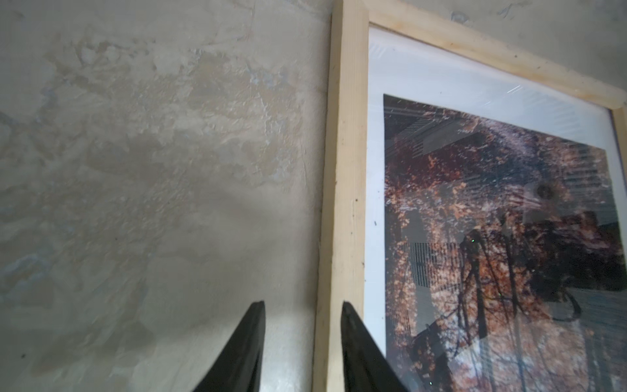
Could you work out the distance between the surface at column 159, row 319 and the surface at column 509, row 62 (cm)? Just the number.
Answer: 34.2
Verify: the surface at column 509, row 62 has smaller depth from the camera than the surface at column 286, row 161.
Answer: No
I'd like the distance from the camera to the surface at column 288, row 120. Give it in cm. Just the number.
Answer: 14.9
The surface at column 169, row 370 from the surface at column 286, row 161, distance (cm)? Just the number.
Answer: 12.2
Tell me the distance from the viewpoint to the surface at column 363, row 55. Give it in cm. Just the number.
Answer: 16.4
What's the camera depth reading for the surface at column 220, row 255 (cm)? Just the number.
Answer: 12.5
